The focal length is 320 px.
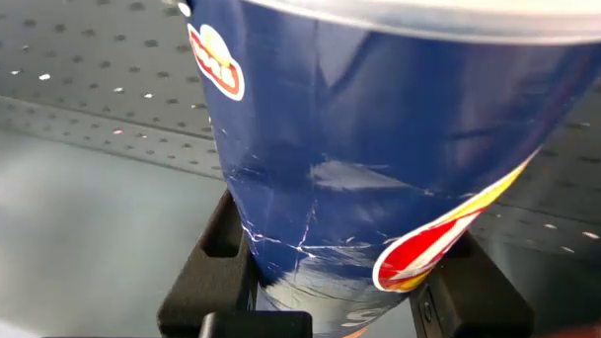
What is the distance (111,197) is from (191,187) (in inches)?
3.24

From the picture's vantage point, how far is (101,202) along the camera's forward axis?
0.33 m

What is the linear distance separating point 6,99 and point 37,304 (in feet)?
0.69

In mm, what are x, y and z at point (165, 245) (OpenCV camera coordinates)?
(-122, 69, 291)

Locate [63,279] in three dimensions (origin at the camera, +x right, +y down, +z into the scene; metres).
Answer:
(-0.204, 0.095, 0.279)

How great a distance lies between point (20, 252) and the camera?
298mm

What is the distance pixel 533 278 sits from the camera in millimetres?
257

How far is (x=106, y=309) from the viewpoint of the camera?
0.853 ft

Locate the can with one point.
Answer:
[326,180]

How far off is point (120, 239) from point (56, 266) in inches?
2.23

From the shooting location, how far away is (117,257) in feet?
0.94

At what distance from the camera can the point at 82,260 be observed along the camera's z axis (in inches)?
11.34

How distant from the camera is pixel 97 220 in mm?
312

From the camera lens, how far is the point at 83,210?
32.0 cm

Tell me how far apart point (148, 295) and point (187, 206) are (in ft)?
0.28
